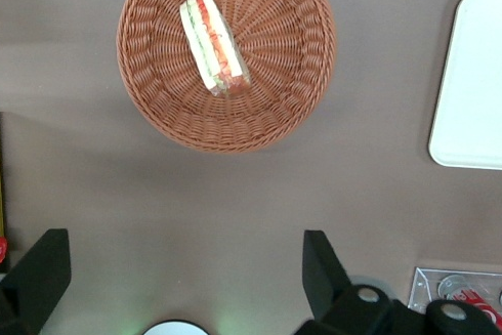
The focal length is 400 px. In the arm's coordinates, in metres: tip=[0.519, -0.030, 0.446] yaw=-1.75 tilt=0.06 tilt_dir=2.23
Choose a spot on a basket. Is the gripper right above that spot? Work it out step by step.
Basket: pixel (272, 1)
Going straight down, the gripper lands at: (220, 82)
Error right in the image ~ 0.074 m
Error up in the image ~ 0.116 m
Image right, in the arm's axes = (cos(yaw), sin(yaw)) = (cos(-1.75), sin(-1.75)) = (-0.178, -0.984)
Image up, in the arm's axes = (-sin(yaw), cos(yaw)) = (0.984, -0.178)
Move = error right * image right + error up * image up = 0.074 * (-0.178, -0.984) + 0.116 * (0.984, -0.178) = (0.101, -0.093) m
Goal = tip + move = (0.519, -0.030) + (0.101, -0.093) = (0.620, -0.123) m
Distance to move = sqrt(0.101**2 + (-0.093)**2) = 0.137 m
Lined up (within 0.02 m)? 0.137 >= 0.02, so no
